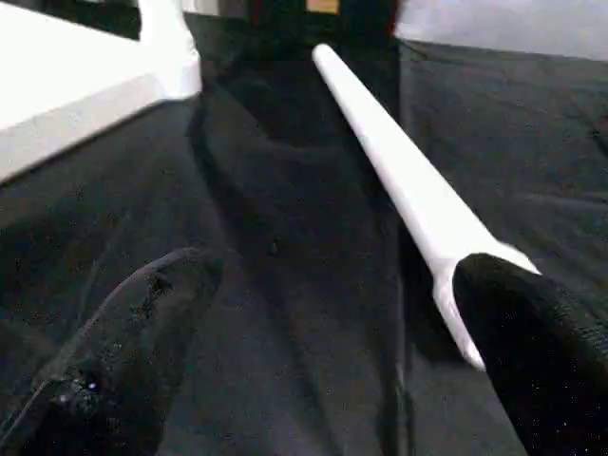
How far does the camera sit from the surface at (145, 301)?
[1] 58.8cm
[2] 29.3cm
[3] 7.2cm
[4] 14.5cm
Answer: [3] 7.2cm
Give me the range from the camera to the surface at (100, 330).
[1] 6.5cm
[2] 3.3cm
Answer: [1] 6.5cm
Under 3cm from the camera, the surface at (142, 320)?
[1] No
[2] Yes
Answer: [1] No
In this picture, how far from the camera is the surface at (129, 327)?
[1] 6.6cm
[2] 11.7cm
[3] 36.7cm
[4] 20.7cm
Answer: [1] 6.6cm
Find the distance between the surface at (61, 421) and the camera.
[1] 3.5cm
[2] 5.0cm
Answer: [2] 5.0cm
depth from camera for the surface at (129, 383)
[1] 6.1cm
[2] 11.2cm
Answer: [1] 6.1cm
